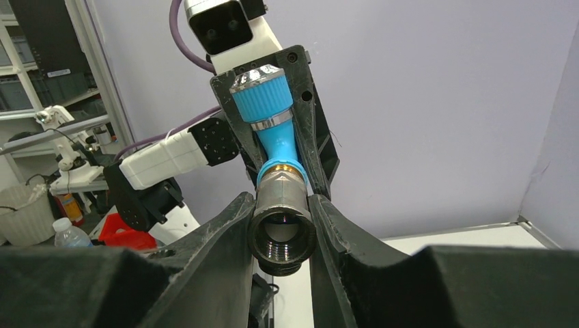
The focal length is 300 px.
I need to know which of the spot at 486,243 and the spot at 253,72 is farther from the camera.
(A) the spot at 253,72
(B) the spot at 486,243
B
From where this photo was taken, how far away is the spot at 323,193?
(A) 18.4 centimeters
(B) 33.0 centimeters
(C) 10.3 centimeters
A
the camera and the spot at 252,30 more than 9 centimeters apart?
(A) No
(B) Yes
B
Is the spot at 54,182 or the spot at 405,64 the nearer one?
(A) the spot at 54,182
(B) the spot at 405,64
B
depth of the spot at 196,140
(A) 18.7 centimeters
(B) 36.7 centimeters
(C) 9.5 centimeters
B
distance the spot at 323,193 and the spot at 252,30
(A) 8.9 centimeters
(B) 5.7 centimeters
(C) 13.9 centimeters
C
